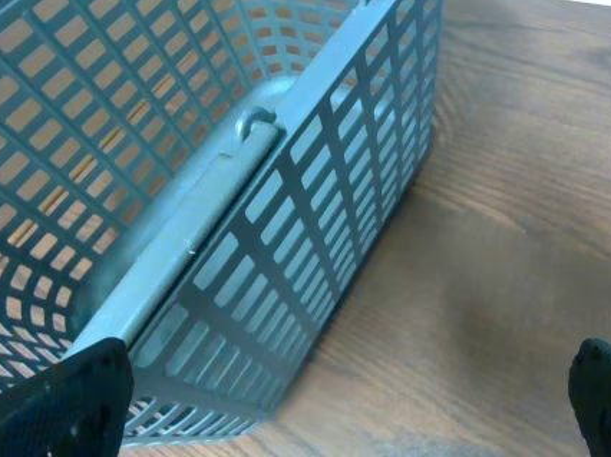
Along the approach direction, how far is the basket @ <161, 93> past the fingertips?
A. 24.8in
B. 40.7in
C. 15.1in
C.
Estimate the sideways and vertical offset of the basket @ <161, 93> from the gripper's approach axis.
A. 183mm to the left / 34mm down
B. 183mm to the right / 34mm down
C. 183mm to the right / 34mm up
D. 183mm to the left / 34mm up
A.
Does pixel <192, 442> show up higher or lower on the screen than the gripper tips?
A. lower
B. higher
A.
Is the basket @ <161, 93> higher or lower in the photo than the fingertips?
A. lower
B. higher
B.
